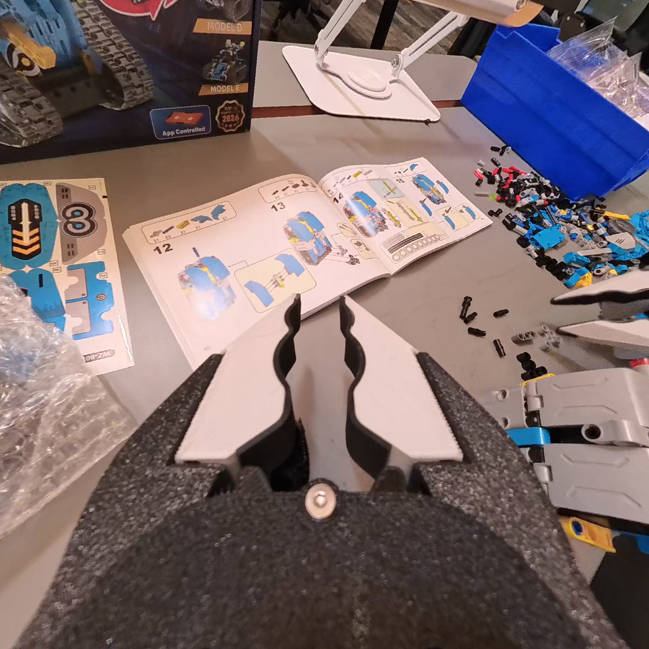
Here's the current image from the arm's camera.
Distance between the spot at pixel (x=407, y=32) and the spot at pixel (x=40, y=139) please
(in mm)
3667 millimeters.
Which is farther away in this picture, the spot at pixel (x=575, y=548) or the spot at pixel (x=25, y=539)?
The spot at pixel (x=575, y=548).
depth of the spot at pixel (x=40, y=139)
(in mm)
205 millimeters.
Which is the far one, the spot at pixel (x=486, y=423) or the spot at pixel (x=83, y=365)?
The spot at pixel (x=83, y=365).
What's the range from the camera to the spot at pixel (x=407, y=32)? (in mm)
2572 millimeters.
Checking: how far is the spot at pixel (x=426, y=277) from my camera right now? (in mm)
269 millimeters.
